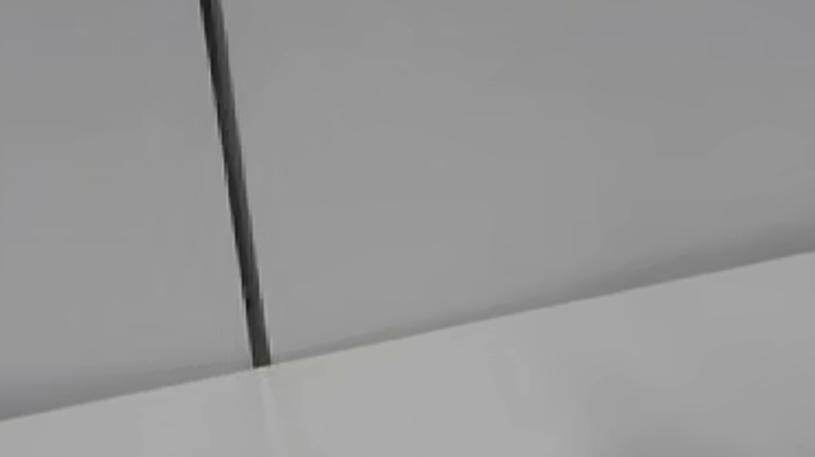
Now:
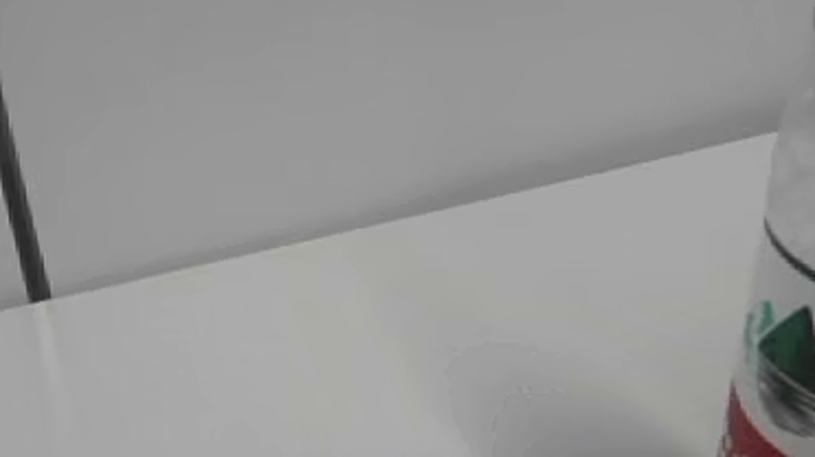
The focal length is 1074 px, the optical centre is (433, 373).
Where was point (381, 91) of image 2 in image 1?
[558, 189]
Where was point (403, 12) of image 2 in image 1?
[582, 122]
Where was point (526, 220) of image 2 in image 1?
[685, 306]
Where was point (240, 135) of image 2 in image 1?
[435, 227]
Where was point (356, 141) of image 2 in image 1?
[534, 232]
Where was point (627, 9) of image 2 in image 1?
[789, 114]
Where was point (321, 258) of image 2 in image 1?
[499, 336]
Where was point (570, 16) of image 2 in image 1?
[734, 121]
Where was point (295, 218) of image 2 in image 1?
[476, 298]
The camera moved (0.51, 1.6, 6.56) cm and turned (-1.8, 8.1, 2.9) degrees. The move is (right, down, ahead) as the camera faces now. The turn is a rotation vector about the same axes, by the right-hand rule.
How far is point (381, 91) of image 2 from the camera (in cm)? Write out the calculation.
Match in image 1: (558, 189)
Lens distortion: small
Without the rotation = (558, 189) rotated by (1.8, -8.1, -2.9) degrees = (396, 153)
Shift in y = 153 - 91 = 62 px
Pixels from centre = 153 - 373 = -220 px
Depth = (focal length * move down - pixels from centre * move ahead) / shift = (1074 * 1.6 - (-220) * 6.56) / 62 = (1718.4 - (-1443.2)) / 62 = 3161.6 / 62 = 51.0 cm
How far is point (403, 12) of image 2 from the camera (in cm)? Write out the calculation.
Match in image 1: (582, 122)
Lens distortion: small
Without the rotation = (582, 122) rotated by (1.8, -8.1, -2.9) degrees = (416, 85)
Shift in y = 85 - 12 = 73 px
Pixels from centre = 85 - 373 = -288 px
Depth = (focal length * move down - pixels from centre * move ahead) / shift = (1074 * 1.6 - (-288) * 6.56) / 73 = (1718.4 - (-1889.28)) / 73 = 3607.68 / 73 = 49.4 cm
